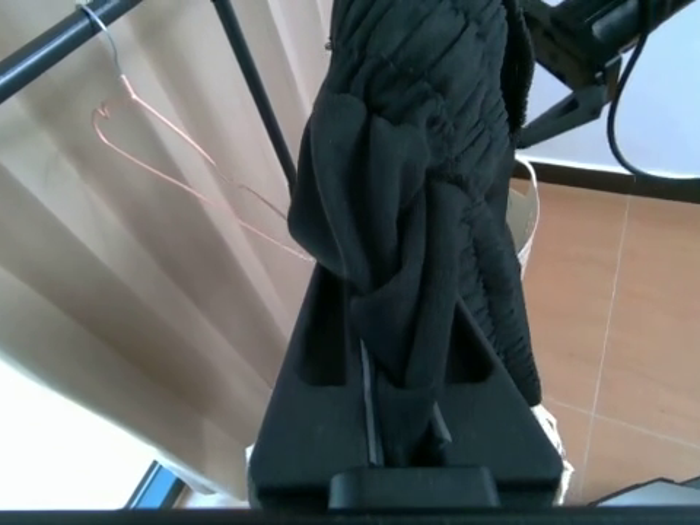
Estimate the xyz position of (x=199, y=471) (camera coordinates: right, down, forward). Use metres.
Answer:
(-0.347, 0.479, 1.064)

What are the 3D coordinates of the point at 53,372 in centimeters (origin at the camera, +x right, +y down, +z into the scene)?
(-43.5, 16.1, 67.4)

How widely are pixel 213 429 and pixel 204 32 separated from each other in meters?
0.882

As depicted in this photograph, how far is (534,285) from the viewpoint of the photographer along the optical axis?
4.942 ft

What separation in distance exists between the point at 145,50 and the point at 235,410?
861mm

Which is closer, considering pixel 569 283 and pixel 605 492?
pixel 605 492

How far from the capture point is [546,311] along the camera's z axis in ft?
4.728

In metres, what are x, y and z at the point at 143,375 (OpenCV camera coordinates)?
(-0.395, 0.216, 0.887)

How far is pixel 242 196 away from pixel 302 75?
284mm

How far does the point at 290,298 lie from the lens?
4.065 feet

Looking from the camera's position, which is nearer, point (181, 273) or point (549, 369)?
point (181, 273)

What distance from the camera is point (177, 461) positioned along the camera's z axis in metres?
0.984

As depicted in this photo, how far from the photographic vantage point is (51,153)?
2.010 feet

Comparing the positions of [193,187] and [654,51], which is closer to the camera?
[193,187]

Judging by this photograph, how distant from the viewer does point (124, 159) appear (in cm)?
71.1

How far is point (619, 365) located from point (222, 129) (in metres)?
1.183

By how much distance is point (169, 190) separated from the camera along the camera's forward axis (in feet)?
2.642

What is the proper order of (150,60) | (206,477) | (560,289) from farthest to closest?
(560,289) → (206,477) → (150,60)

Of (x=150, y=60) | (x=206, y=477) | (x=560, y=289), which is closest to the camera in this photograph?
(x=150, y=60)

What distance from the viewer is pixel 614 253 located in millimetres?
1520

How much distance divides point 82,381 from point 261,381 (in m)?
0.570

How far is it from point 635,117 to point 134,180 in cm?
146.8

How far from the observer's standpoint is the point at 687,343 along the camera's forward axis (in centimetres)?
128.9
